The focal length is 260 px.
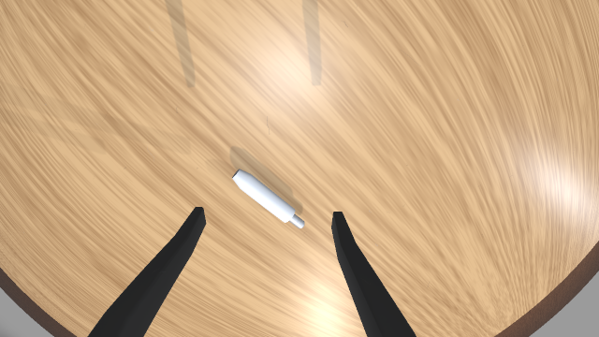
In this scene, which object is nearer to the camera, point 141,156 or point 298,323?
point 141,156

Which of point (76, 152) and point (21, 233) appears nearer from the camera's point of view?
point (76, 152)

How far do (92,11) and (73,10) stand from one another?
0.019 meters

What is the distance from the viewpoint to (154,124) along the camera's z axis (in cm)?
12.8

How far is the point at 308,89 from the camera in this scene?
0.404ft

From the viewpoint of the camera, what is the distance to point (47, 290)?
216 millimetres

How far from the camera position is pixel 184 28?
0.107 metres

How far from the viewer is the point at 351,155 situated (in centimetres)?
13.9

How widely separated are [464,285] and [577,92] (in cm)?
20.9

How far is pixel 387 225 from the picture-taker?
0.528ft

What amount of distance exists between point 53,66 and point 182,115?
110mm

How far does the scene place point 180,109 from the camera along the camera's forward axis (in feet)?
0.410

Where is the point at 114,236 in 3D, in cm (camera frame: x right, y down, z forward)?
(-14.7, 5.4, 16.3)

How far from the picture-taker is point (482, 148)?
5.46 inches

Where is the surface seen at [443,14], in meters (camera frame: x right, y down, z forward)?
(0.076, -0.082, 0.105)

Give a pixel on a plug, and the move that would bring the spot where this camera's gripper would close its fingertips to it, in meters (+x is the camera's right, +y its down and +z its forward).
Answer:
(267,197), offset (-0.003, -0.007, 0.026)

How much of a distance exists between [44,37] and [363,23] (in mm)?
204

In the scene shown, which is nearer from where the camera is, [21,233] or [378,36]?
[378,36]
